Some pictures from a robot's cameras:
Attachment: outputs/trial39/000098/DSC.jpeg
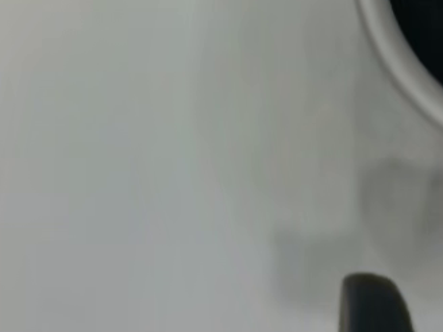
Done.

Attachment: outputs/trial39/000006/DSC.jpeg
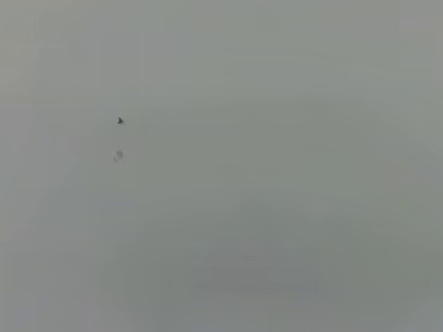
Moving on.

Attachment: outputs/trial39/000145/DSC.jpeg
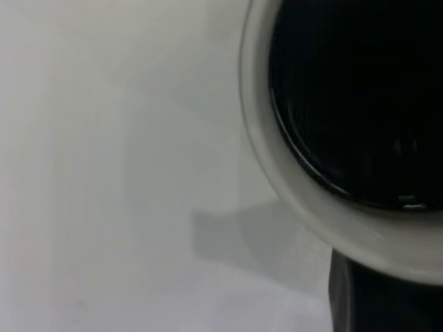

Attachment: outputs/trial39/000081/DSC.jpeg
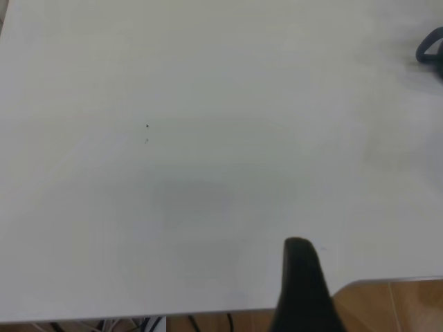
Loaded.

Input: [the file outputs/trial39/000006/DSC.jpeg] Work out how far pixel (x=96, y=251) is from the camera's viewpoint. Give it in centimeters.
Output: 53.3
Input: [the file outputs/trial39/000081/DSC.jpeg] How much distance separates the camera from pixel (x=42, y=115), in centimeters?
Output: 57.2
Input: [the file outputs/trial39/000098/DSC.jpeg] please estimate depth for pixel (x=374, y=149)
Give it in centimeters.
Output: 26.7
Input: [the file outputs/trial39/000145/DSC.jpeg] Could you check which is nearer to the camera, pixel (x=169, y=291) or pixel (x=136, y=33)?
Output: pixel (x=136, y=33)
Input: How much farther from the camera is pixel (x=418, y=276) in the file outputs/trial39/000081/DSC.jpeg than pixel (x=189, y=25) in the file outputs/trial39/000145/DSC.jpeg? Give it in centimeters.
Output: 27.9
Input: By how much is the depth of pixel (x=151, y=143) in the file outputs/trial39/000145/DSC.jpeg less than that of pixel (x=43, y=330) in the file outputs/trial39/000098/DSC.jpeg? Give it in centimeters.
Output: 10.7
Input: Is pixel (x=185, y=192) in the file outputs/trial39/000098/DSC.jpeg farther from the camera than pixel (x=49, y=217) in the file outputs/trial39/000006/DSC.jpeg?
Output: no
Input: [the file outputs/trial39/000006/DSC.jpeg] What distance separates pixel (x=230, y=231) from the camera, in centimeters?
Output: 53.2
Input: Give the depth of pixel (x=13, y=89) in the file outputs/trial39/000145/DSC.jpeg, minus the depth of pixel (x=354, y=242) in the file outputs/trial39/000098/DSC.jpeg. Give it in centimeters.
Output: -5.2
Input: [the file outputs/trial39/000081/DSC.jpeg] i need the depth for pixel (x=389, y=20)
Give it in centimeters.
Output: 63.6
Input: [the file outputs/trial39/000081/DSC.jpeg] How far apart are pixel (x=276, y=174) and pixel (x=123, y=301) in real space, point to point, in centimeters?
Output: 23.1
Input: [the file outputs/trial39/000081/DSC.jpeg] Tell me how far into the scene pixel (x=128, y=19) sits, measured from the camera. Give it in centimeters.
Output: 64.6
